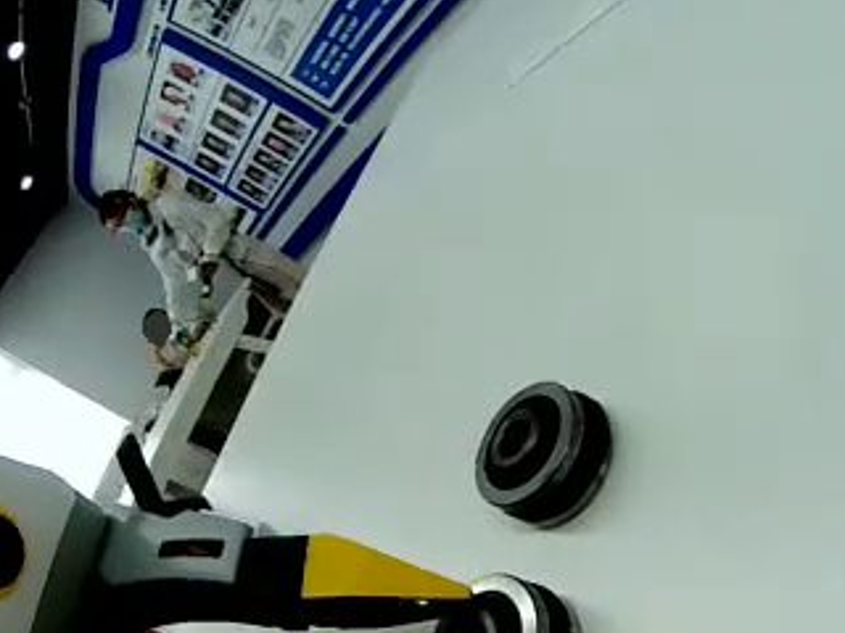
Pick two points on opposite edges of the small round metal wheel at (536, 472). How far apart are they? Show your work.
Physical size ≈ 3.8 cm
Opposite edges: (515, 515), (576, 394)
Apparent size = √((576 - 515)² + (515 - 394)²) = 136 px
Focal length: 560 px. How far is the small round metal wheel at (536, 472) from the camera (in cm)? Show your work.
Depth = focal length × physical size / apparent size = 560 × 3.8 / 136 = 15.6 cm
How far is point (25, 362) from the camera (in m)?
3.67
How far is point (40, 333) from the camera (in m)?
3.75
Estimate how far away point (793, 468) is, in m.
0.10
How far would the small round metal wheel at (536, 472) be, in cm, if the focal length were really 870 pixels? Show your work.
Depth = focal length × physical size / apparent size = 870 × 3.8 / 136 = 24.3 cm
